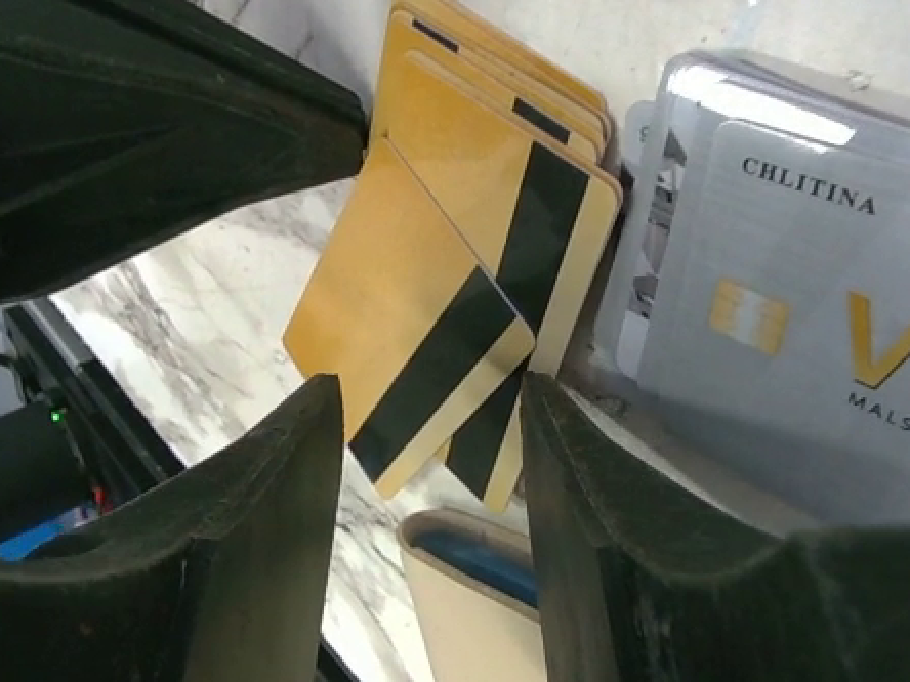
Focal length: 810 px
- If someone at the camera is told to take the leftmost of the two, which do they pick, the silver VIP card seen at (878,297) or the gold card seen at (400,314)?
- The gold card.
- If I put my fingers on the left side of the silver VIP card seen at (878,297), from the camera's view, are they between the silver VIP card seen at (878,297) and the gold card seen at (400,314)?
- Yes.
